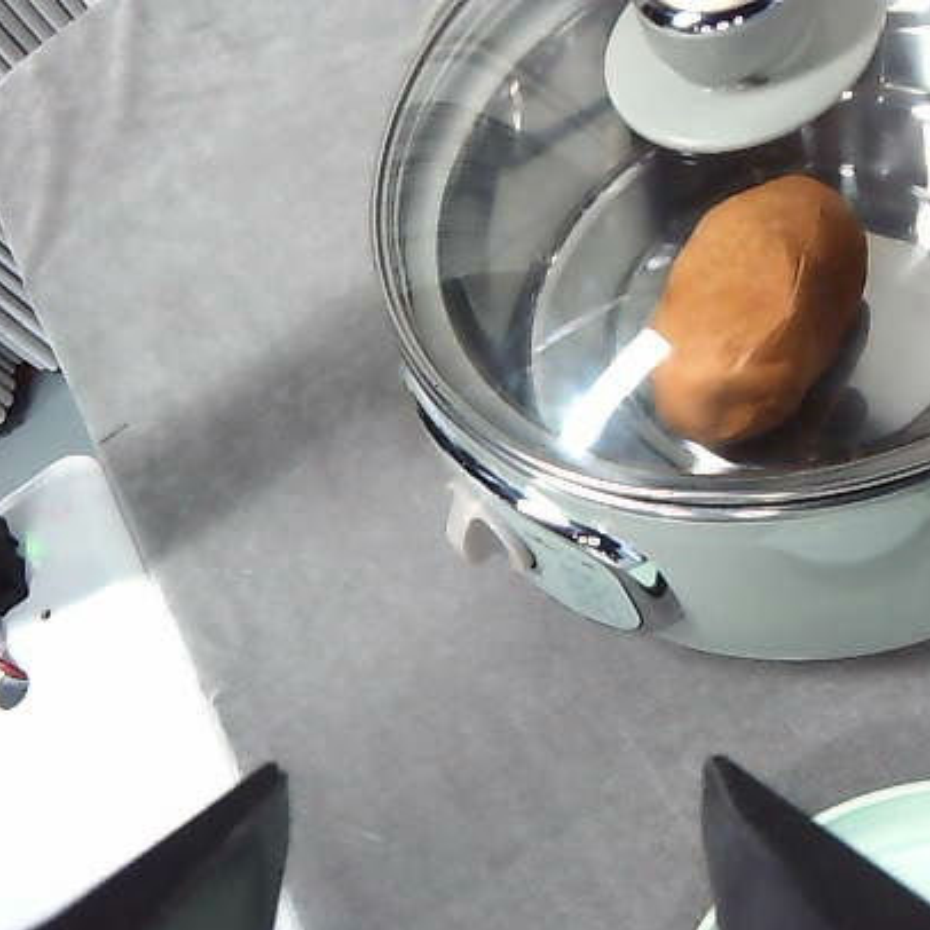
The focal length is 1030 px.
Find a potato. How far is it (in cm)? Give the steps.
Position in the image: (763, 292)
Edge pixels: (691, 437), (819, 181)
Size in the image = √((819 - 691)² + (437 - 181)²) = 286 px
Real size ≈ 8.9 cm
Distance from the camera = focal length · real size / size in the image = 1030 · 8.9 / 286 = 32.1 cm
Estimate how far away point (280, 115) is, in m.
0.581
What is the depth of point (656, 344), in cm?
33.5
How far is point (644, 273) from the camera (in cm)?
41.4
